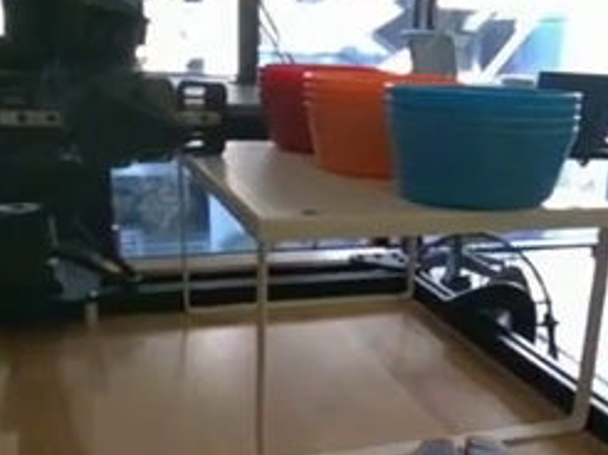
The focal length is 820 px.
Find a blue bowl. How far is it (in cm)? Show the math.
Location: (470, 169)
Endpoints: (396, 157), (561, 168)
Size in the image = sqrt((561 - 396)^2 + (168 - 157)^2) = 165 px
Real size ≈ 9.9 cm
Distance from the camera = focal length * real size / size in the image = 820 * 9.9 / 165 = 49.2 cm
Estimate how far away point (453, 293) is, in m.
0.782
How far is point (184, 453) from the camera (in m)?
0.502
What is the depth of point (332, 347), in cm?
68.9
